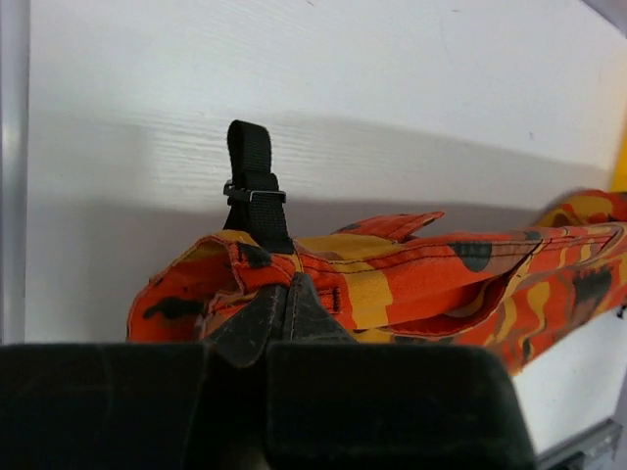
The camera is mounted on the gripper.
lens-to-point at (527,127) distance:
0.47m.
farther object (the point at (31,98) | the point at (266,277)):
The point at (31,98).
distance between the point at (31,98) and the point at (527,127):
0.50m.
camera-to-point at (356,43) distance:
0.32m.
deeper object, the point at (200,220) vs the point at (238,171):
The point at (200,220).
